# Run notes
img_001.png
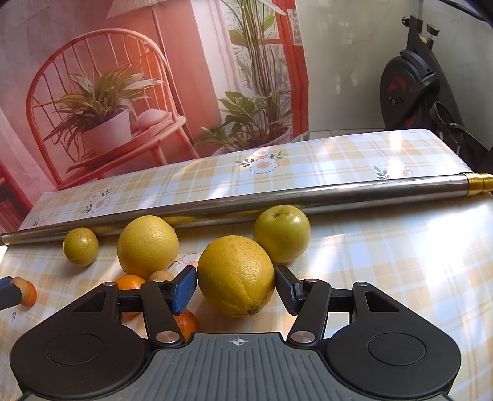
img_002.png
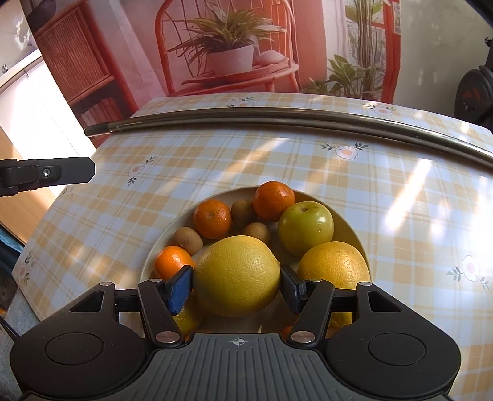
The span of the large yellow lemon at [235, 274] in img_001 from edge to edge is 46mm.
